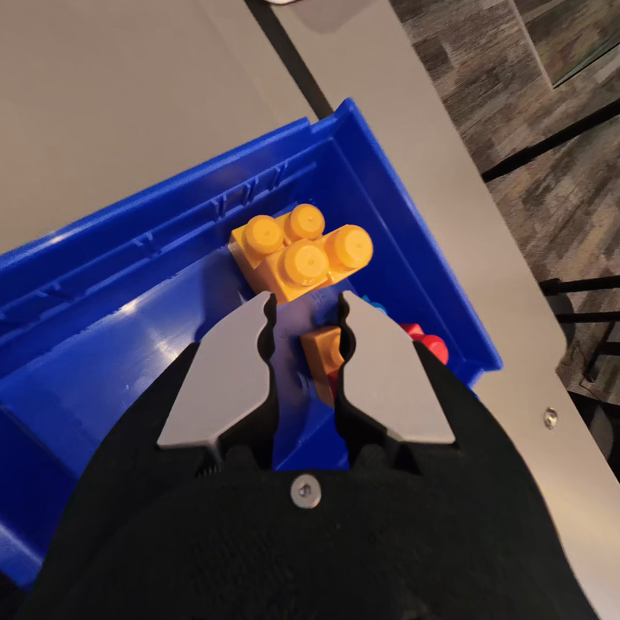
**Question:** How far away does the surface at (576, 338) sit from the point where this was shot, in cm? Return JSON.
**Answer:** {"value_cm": 165.3}

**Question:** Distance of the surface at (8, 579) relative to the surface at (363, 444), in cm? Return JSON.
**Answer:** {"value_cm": 23.9}

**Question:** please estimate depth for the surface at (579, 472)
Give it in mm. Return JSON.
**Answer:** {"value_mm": 442}

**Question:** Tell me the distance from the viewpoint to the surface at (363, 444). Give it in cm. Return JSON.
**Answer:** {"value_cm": 7.2}

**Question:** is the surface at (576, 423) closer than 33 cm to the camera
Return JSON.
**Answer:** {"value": false}

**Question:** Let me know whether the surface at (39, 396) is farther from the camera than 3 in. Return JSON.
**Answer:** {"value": true}

